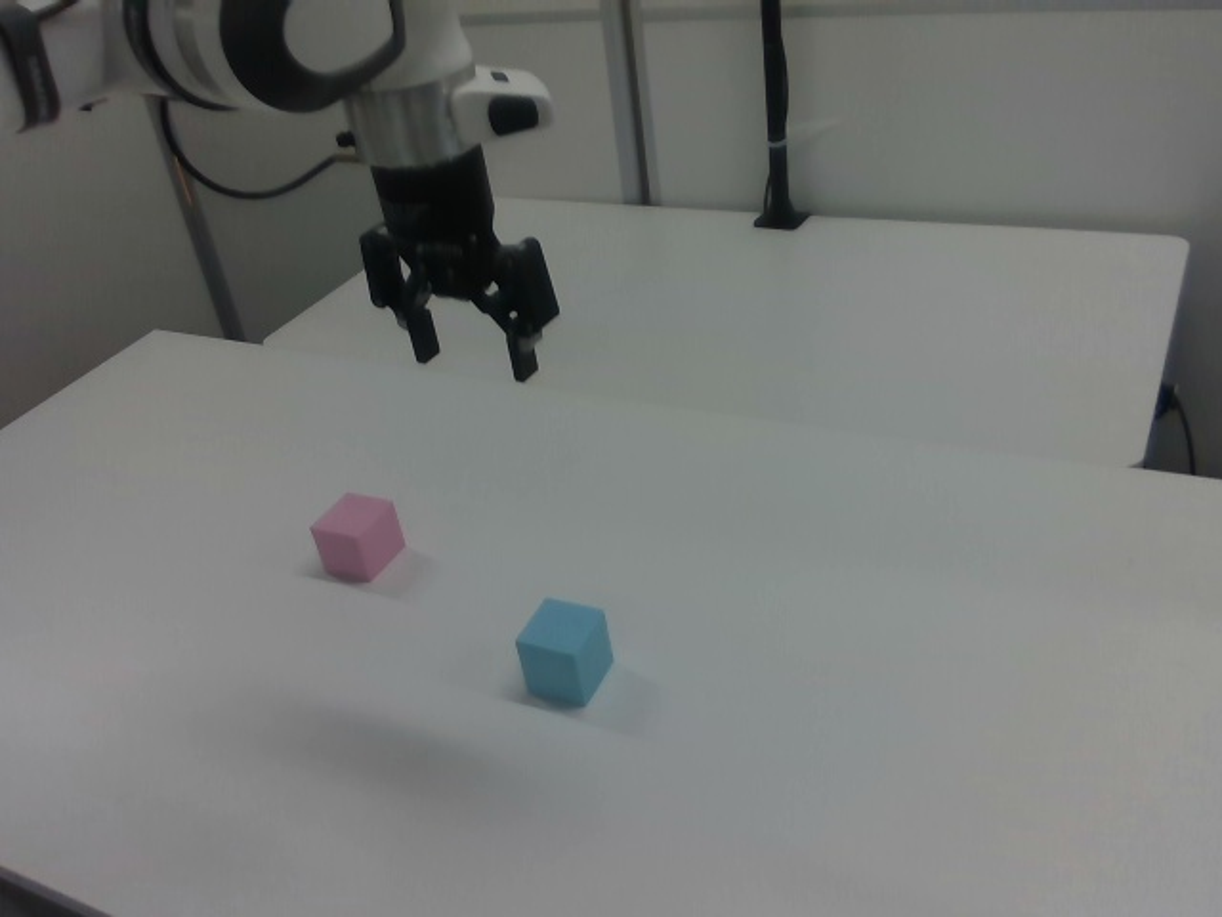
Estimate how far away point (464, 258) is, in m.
0.79
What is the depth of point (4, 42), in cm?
61.9
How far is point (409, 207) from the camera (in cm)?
75.4
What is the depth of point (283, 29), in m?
0.61
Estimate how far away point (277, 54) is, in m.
0.62
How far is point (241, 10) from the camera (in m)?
0.61
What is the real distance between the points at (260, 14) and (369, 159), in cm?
14.1
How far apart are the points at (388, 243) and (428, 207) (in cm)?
8.8
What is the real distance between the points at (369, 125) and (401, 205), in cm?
5.6
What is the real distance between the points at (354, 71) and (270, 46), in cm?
5.1
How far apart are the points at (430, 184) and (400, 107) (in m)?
0.05
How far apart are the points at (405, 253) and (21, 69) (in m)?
0.27
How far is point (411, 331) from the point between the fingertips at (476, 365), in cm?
5.4
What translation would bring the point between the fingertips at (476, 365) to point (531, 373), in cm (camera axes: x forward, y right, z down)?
-3.4, 4.3, 0.8
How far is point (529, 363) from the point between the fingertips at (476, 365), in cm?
5.8
